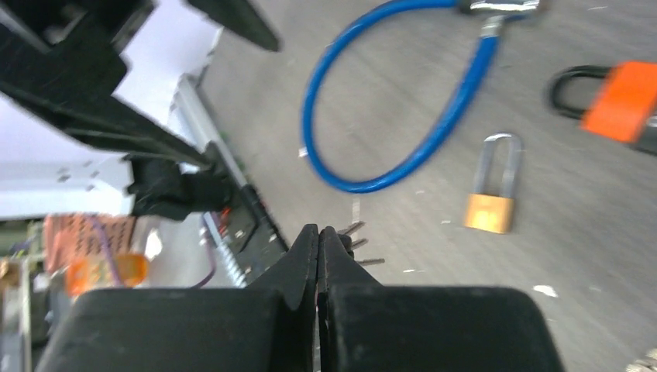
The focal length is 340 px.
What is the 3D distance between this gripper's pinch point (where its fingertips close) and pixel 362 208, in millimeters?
197

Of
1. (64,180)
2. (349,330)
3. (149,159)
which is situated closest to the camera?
(349,330)

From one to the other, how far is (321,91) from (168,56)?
1.400 ft

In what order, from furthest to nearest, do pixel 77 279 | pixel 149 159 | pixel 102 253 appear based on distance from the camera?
1. pixel 102 253
2. pixel 77 279
3. pixel 149 159

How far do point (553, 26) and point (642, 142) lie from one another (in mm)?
99

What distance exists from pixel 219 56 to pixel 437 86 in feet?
1.395

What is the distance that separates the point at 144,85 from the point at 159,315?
758mm

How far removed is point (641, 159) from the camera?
193mm

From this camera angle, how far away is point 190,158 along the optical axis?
0.196m

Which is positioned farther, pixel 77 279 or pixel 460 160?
pixel 77 279

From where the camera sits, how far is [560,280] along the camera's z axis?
22.0 centimetres

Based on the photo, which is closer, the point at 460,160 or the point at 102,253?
the point at 460,160

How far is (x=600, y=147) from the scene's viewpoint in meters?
0.206

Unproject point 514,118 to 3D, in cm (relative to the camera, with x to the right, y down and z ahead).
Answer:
(13.8, -5.2, 24.2)

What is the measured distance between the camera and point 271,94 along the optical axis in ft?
1.517

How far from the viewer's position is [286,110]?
43.6cm

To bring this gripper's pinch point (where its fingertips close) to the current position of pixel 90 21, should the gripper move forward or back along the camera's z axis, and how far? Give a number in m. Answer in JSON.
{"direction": "forward", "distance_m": 0.025}

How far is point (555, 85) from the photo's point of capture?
0.719 feet

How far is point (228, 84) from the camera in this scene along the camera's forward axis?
0.551 meters

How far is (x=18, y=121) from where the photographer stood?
1.933ft

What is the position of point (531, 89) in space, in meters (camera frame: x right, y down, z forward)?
(0.146, -0.071, 0.234)

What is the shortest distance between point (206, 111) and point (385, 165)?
1.344ft

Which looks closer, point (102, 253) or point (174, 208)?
point (174, 208)

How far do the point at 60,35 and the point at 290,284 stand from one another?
0.600ft

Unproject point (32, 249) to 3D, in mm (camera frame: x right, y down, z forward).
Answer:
(-3066, 618, 3476)

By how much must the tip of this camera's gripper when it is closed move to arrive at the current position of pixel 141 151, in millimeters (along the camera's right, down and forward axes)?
(-104, -41, 46)

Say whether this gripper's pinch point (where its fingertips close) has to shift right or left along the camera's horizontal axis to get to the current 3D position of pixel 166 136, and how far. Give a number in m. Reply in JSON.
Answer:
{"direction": "left", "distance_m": 0.083}
